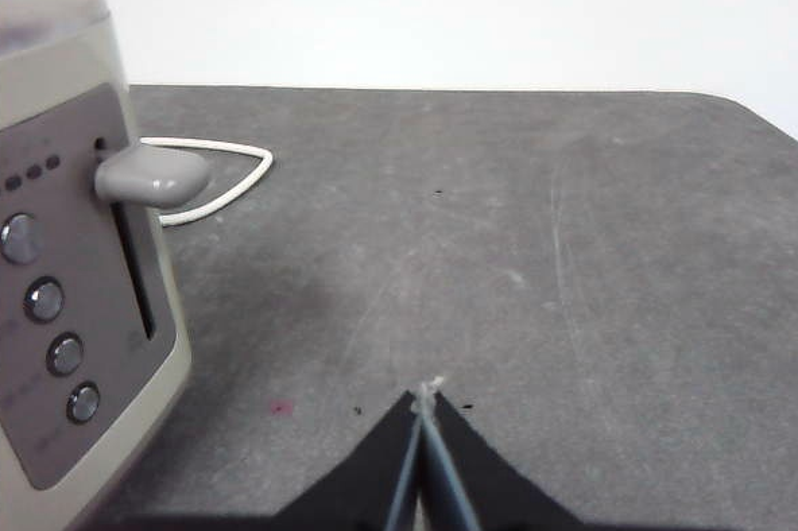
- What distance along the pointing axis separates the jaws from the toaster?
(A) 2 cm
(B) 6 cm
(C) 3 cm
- B
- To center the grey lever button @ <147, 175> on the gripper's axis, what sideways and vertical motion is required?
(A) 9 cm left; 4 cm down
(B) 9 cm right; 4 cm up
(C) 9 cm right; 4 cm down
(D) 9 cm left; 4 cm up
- D
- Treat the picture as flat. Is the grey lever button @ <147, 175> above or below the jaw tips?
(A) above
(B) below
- A
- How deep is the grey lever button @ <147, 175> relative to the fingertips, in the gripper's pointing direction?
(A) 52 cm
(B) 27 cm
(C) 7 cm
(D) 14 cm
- C
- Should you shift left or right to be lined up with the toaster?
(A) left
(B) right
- A
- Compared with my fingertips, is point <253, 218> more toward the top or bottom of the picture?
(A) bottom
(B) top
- B
